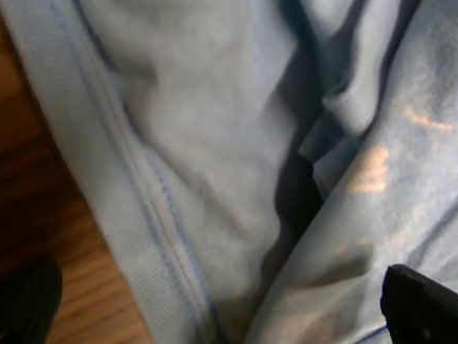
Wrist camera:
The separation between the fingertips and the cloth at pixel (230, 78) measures 0.061 m.
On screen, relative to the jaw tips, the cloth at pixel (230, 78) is higher.
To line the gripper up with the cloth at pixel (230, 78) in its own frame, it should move 0.003 m to the right and 0.046 m up.
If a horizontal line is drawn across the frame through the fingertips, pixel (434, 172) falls above it.
